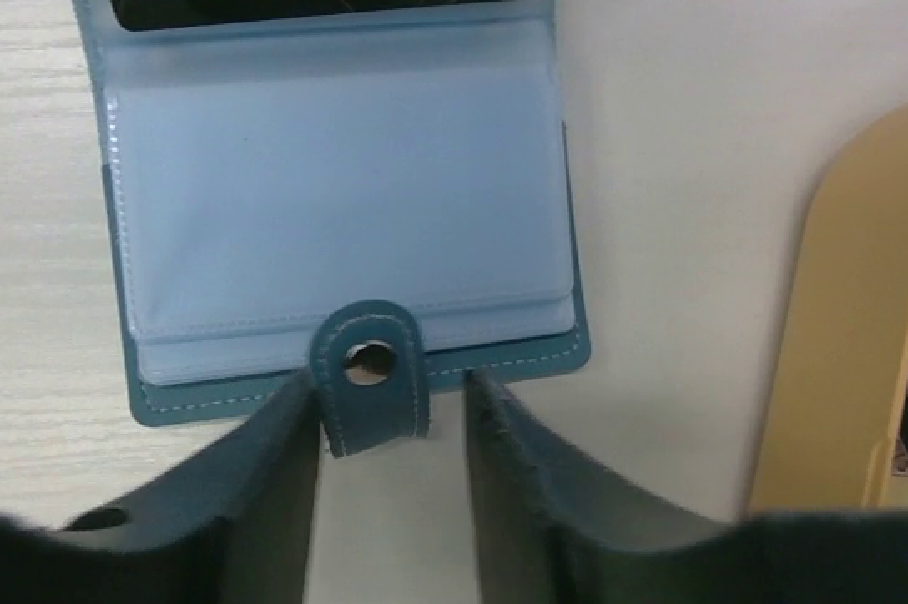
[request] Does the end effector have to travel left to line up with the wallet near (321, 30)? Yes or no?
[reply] yes
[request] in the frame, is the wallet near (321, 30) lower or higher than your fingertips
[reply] higher
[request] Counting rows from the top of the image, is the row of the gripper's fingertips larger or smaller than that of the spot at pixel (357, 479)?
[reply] smaller
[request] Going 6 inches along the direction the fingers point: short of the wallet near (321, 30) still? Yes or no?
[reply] no
